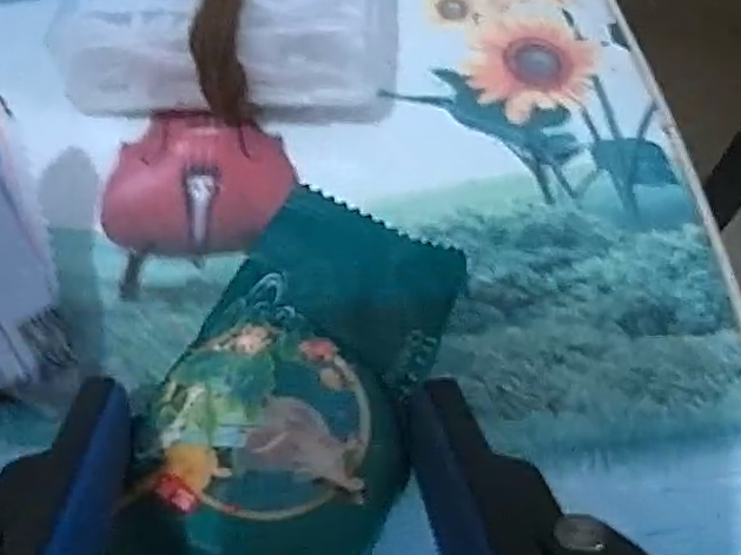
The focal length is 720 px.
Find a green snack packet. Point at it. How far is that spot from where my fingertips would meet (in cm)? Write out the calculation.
Where the fingertips would meet: pixel (277, 404), depth ≈ 12.9 cm
Green snack packet: pixel (268, 444), depth ≈ 10.7 cm
Ahead = object depth - fingertip depth = 10.7 - 12.9 = -2.2 cm
Right of the fingertips ≈ -0.2 cm
Down from the fingertips ≈ 0.0 cm
Total distance = √(ahead² + right² + down²) = √((-2.2)² + (-0.2)² + 0.0²) = 2.2 cm
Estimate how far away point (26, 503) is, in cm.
8.1
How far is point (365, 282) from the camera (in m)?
0.13
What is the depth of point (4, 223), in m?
0.13
